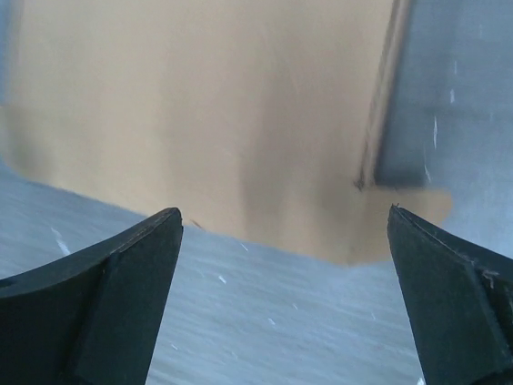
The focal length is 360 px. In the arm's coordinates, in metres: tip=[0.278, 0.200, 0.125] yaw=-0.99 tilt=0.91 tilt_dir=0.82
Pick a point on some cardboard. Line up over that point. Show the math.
Cardboard: pixel (201, 80)
Spot straight below the gripper: (328, 196)
Error right in the image ≈ -0.059 m
Error up in the image ≈ 0.069 m
Image right, in the arm's axes = (cos(yaw), sin(yaw)) = (cos(-0.99), sin(-0.99)) = (0.549, -0.836)
Image up, in the arm's axes = (-sin(yaw), cos(yaw)) = (0.836, 0.549)
Move = error right · image right + error up · image up = -0.059 · (0.549, -0.836) + 0.069 · (0.836, 0.549) = (0.025, 0.087) m
Target = tip + move = (0.278, 0.200) + (0.025, 0.087) = (0.303, 0.287) m
Length of the move = √(0.025² + 0.087²) = 0.091 m
Lined up already (within 0.02 m)? 0.091 ≥ 0.02, so no
